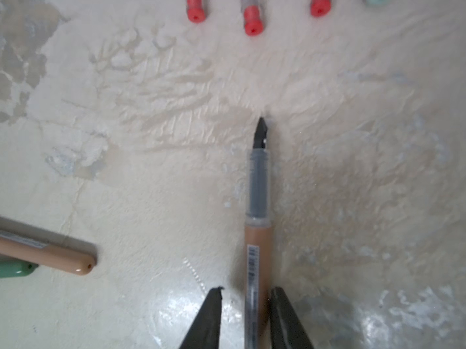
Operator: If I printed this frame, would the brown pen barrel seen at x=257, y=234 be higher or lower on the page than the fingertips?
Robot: higher
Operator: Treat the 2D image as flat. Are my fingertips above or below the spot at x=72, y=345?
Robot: above
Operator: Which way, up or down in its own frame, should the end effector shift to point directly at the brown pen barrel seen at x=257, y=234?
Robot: up
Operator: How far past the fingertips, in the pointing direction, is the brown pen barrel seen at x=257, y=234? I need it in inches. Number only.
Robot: 0.3
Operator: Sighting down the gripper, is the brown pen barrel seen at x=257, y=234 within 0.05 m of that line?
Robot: yep
